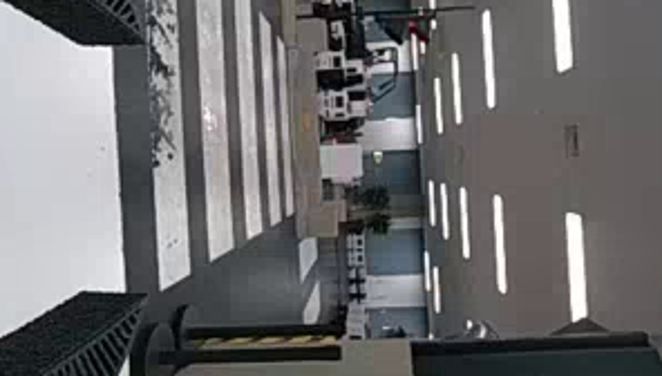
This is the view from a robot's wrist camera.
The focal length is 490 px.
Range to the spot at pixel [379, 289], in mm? 14231 millimeters.
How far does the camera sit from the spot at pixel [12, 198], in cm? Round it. 44 centimeters.
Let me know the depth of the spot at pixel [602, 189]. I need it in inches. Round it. 137 inches.
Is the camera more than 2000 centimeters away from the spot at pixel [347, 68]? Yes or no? No.
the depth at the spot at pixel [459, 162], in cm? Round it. 886 centimeters.
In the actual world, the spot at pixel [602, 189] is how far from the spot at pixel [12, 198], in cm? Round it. 375 centimeters.
